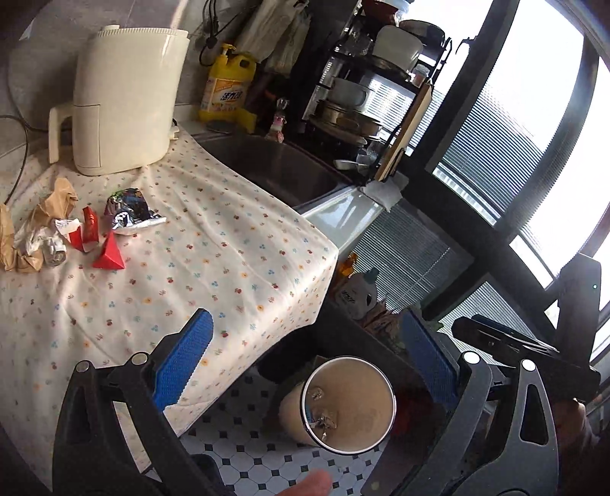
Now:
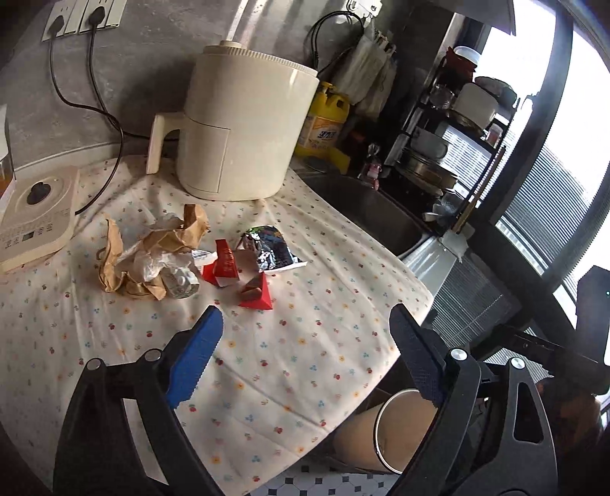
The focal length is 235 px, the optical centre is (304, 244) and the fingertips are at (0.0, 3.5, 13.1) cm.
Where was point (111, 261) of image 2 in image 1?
[5, 241]
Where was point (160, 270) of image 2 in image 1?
[40, 243]
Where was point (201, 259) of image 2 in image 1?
[64, 227]
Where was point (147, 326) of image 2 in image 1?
[31, 296]
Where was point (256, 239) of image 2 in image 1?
[117, 202]
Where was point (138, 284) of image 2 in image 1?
[22, 258]
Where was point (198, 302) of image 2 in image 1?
[66, 268]
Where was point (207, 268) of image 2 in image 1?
[73, 235]
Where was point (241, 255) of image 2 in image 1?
[107, 220]
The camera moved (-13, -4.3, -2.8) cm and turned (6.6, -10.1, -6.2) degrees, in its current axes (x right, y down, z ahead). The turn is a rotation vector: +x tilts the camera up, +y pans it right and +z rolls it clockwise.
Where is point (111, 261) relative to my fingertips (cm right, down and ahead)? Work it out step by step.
Same point in image 1: (5, 241)
Lens distortion: too large to triangulate
Depth ≈ 17.5 cm
Right of the camera ≈ -19.2 cm
Down from the camera ≈ 1.7 cm
From the fingertips = (right, down, depth) - fingertips = (-19.2, 1.7, 17.5) - (0.0, 3.5, 13.1) = (-19.2, -1.8, 4.4) cm
Between the fingers? no
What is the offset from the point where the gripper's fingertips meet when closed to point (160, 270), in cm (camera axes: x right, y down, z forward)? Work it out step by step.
Same point in image 1: (40, 243)
Lens distortion: too large to triangulate
Depth ≈ 22.3 cm
Right of the camera ≈ -15.9 cm
Down from the camera ≈ 2.9 cm
From the fingertips = (right, down, depth) - fingertips = (-15.9, 2.9, 22.3) - (0.0, 3.5, 13.1) = (-15.9, -0.6, 9.2) cm
Between the fingers? no
